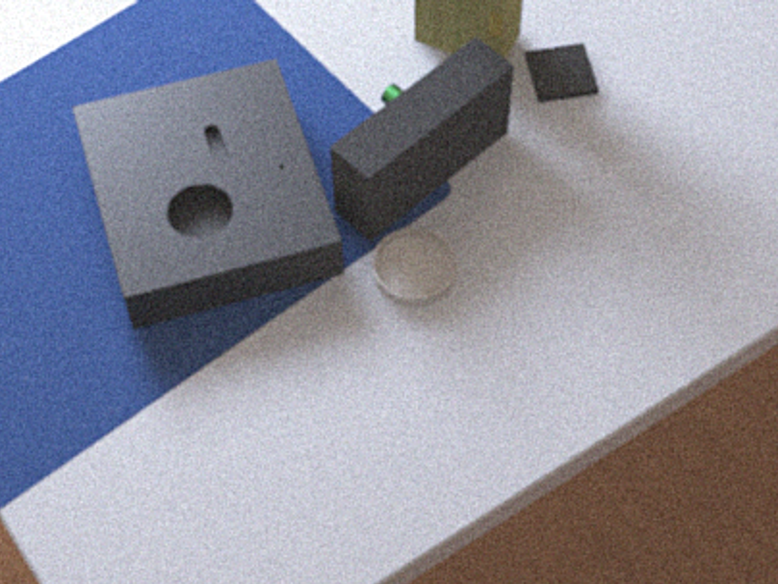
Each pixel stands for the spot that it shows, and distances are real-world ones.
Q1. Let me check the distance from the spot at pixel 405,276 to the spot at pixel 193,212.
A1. About 0.15 m.

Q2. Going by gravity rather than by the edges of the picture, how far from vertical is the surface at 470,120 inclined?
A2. About 0°.

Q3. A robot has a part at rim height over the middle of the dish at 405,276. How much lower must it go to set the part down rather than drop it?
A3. About 0.01 m.

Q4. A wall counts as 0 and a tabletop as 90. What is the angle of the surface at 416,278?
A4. About 90°.

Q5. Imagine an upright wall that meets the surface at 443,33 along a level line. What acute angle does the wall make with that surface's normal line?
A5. About 90°.

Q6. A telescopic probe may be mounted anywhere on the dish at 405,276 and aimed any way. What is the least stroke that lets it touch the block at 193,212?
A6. About 0.02 m.

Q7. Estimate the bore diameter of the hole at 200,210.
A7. About 0.05 m.

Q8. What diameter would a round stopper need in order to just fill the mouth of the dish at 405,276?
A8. About 0.06 m.

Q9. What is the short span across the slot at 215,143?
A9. About 0.01 m.

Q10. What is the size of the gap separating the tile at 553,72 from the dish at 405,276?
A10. About 0.15 m.

